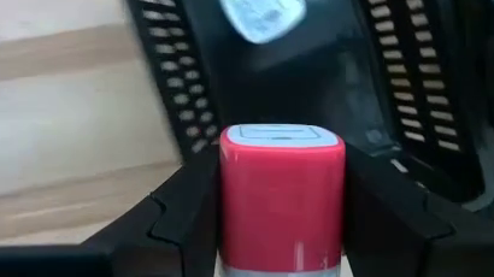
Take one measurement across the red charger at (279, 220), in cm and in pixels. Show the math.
Real size ~ 2.7 cm
Edge pixels: (222, 220), (342, 220)
Apparent size = 342 - 222 = 120 px
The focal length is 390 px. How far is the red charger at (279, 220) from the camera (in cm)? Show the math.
Distance = focal length * real size / apparent size = 390 * 2.7 / 120 = 8.8 cm
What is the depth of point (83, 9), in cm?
19.1
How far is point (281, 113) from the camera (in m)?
0.202
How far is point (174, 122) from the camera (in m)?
0.152
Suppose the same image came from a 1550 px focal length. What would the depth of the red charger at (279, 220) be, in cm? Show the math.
Distance = focal length * real size / apparent size = 1550 * 2.7 / 120 = 34.9 cm
